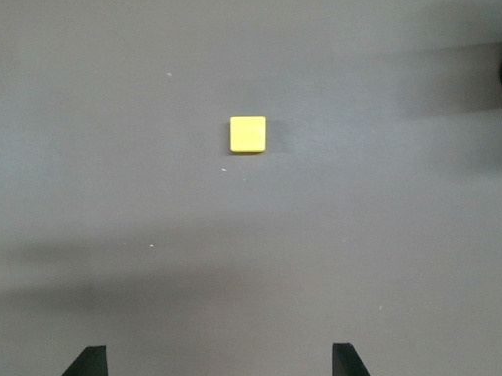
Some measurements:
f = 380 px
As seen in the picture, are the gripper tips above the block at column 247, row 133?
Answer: No
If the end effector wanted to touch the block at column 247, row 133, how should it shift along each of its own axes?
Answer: Right: 1.8 cm / up: 12.9 cm / forward: 41.4 cm
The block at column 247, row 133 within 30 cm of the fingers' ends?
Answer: No
